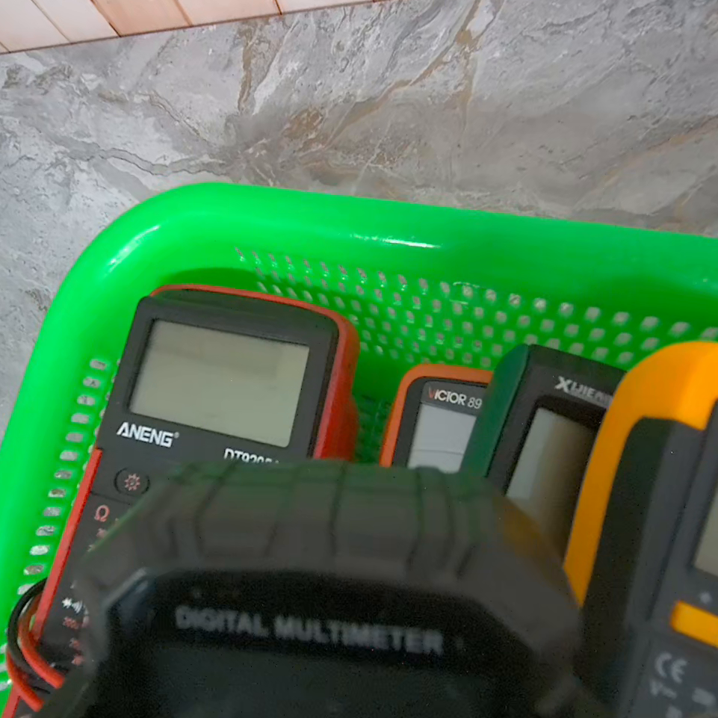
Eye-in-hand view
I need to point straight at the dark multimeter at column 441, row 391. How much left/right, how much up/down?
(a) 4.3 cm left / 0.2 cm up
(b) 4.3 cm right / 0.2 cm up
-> b
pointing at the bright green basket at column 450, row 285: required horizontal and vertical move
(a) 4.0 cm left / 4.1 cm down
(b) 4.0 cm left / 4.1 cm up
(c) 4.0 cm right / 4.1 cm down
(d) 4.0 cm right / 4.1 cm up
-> d
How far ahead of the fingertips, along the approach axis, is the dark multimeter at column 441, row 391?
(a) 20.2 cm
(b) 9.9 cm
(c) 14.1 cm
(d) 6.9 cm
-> b
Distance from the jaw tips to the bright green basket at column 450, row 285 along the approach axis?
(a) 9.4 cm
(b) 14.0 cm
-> a
